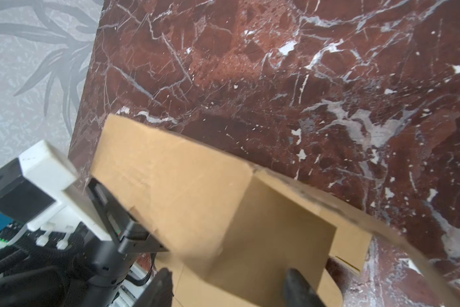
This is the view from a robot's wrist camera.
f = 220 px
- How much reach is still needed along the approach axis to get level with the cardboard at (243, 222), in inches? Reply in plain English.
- 0.3 inches or so.
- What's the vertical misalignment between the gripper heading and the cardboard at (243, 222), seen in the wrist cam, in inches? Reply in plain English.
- Moving 0.9 inches up aligns it.
